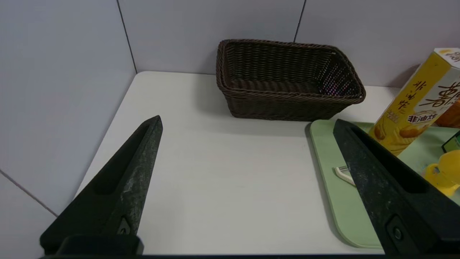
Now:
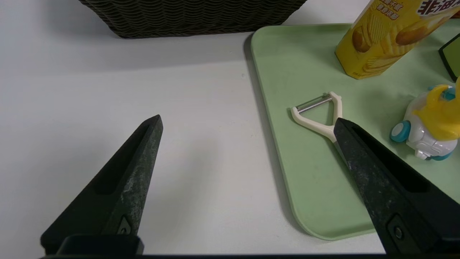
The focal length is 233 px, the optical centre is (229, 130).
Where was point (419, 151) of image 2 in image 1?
hidden
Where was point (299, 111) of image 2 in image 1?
[341, 170]
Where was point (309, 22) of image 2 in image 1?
[347, 119]
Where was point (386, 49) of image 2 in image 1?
[395, 139]
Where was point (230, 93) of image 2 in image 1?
[296, 154]
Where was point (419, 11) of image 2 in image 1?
[408, 120]
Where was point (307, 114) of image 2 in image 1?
[345, 172]
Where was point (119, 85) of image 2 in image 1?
[233, 141]
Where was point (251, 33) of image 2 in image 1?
[310, 122]
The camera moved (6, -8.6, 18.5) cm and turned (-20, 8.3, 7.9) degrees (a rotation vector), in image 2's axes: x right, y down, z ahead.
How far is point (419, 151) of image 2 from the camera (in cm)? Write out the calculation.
Same point in image 1: hidden, so can't triangulate
Depth by eye ≈ 25.2 cm
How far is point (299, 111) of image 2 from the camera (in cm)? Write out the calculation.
Same point in image 1: (341, 170)
Lens distortion: small
Corrected for the turn = (341, 170) rotated by (20, -8.3, -7.9) degrees = (301, 75)
Shift in y = 75 - 111 = -36 px
Pixels from centre = 75 - 130 = -55 px
Depth = (focal length * move down - pixels from centre * move ahead) / shift = (233 * (-8.6) - (-55) * 18.5) / (-36) = (-2003.8 - (-1017.5)) / (-36) = -986.3 / (-36) = 27.4 cm
